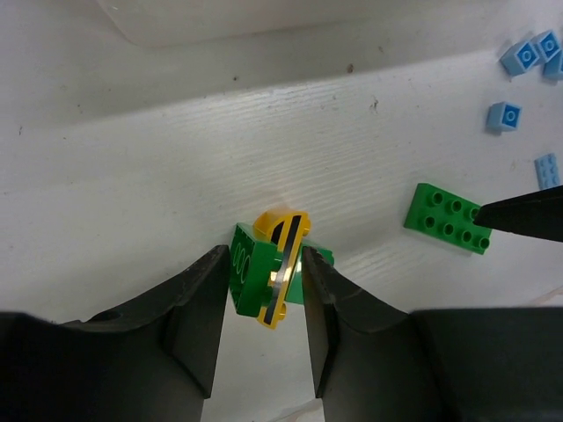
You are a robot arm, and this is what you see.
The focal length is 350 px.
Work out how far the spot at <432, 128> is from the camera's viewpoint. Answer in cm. 22.6
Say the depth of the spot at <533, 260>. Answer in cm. 26.2
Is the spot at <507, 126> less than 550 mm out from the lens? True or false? true
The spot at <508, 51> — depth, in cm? 23.3
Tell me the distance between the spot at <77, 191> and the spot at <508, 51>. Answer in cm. 28.4
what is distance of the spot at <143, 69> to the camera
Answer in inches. 6.9
